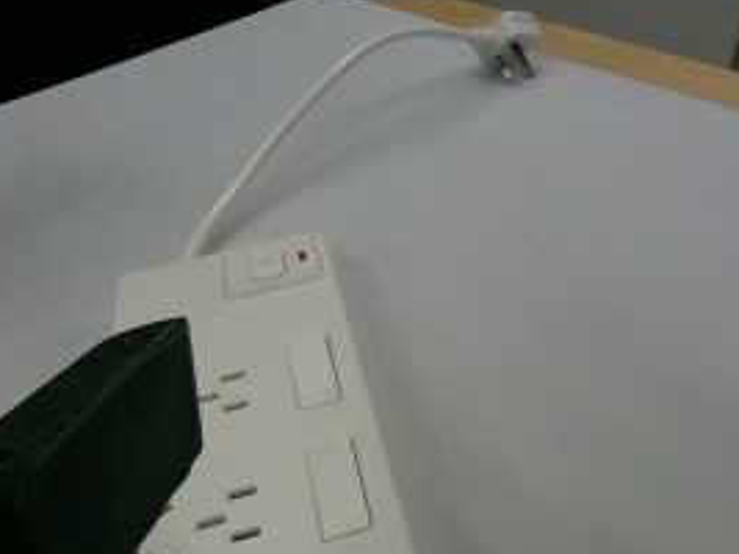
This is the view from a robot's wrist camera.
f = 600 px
The spot at x=203, y=491 sits 17.0 cm from the camera.
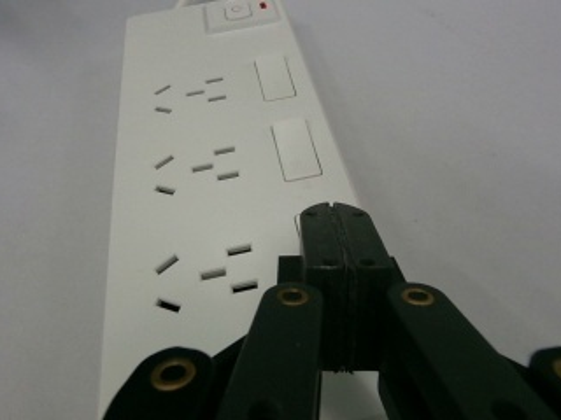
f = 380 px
The spot at x=118, y=291 sits 11.7 cm from the camera.
